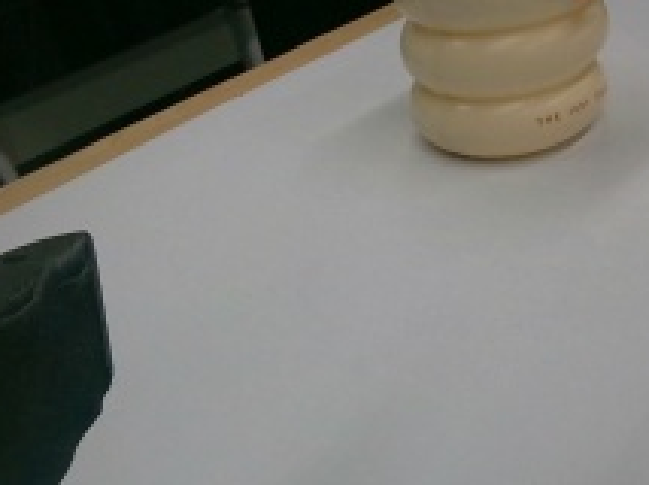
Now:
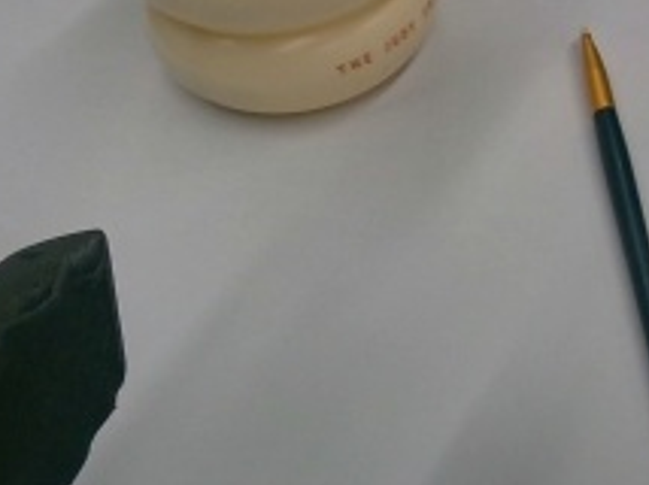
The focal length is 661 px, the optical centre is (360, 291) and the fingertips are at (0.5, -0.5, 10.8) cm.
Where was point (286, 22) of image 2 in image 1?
[504, 89]
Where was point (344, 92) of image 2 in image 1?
[536, 143]
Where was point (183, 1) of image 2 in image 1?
[438, 76]
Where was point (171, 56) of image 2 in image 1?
[423, 119]
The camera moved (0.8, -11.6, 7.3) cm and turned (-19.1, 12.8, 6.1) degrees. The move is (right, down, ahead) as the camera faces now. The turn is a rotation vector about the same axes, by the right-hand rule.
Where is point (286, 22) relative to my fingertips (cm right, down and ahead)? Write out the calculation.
Same point in image 1: (504, 89)
Lens distortion: small
Without the rotation = (504, 89) rotated by (19.1, -12.8, -6.1) degrees = (327, -192)
Parallax in y = -192 − 22 = -214 px
Pixels from centre = -192 − 291 = -483 px
Depth = (focal length × move down − pixels from centre × move ahead) / parallax = (661 × (-11.6) − (-483) × 7.3) / (-214) = (-7667.6 − (-3525.9)) / (-214) = -4141.7 / (-214) = 19.4 cm
Right of the camera = (x − centre x) × depth / focal length = (286 − 360) × 19.4 / 661 = -2.2 cm
Down from the camera = (y − centre y) × depth / focal length = (22 − 291) × 19.4 / 661 = -7.9 cm
Offset = (right, down, depth) − fingertips = (-2.2, -7.9, 19.4) − (0.5, -0.5, 10.8) = (-2.7, -7.4, 8.6) cm
Between the fingers? no
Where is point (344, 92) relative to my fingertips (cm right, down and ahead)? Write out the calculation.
Same point in image 1: (536, 143)
Lens distortion: small
Without the rotation = (536, 143) rotated by (19.1, -12.8, -6.1) degrees = (366, -121)
Parallax in y = -121 − 92 = -213 px
Pixels from centre = -121 − 291 = -412 px
Depth = (focal length × move down − pixels from centre × move ahead) / parallax = (661 × (-11.6) − (-412) × 7.3) / (-213) = (-7667.6 − (-3007.6)) / (-213) = -4660 / (-213) = 21.9 cm
Right of the camera = (x − centre x) × depth / focal length = (344 − 360) × 21.9 / 661 = -0.5 cm
Down from the camera = (y − centre y) × depth / focal length = (92 − 291) × 21.9 / 661 = -6.6 cm
Offset = (right, down, depth) − fingertips = (-0.5, -6.6, 21.9) − (0.5, -0.5, 10.8) = (-1.0, -6.1, 11.1) cm
Between the fingers? no
